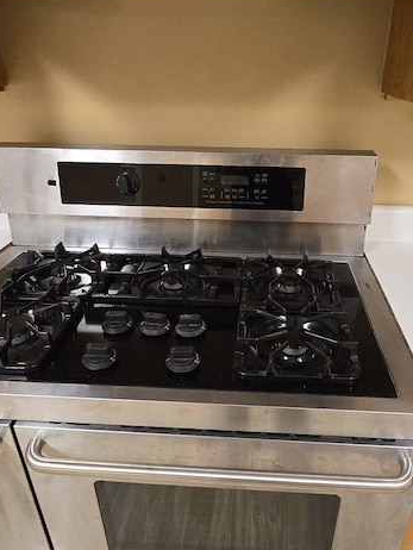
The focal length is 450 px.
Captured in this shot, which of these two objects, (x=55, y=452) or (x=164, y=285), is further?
(x=164, y=285)

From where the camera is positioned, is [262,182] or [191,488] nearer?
[191,488]

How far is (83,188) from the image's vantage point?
116 centimetres

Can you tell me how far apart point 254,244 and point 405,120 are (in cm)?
52

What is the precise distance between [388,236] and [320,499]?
2.32ft

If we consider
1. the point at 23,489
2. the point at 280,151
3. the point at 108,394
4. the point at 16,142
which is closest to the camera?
the point at 108,394

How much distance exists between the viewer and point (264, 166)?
1068 millimetres

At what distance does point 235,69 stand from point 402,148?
19.4 inches

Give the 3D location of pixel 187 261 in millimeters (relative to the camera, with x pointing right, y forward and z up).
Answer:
(-43, 1112, 37)

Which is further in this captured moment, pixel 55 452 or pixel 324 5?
pixel 324 5

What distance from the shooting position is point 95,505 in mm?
873

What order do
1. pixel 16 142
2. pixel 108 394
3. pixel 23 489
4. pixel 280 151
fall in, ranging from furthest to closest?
pixel 16 142, pixel 280 151, pixel 23 489, pixel 108 394

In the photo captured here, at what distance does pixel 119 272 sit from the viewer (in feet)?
3.62

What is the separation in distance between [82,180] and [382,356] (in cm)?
82

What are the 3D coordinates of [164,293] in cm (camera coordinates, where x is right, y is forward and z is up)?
(-9, 100, -4)

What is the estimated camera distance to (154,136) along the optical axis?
1212 mm

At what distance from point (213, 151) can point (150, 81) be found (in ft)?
0.90

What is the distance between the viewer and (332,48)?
1.06 meters

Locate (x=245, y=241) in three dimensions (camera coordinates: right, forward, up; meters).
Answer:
(0.11, 1.16, 0.09)

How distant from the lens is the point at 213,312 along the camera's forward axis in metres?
0.96

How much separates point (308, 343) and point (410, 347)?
193mm

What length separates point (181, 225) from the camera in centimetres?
116

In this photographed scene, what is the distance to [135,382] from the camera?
780mm
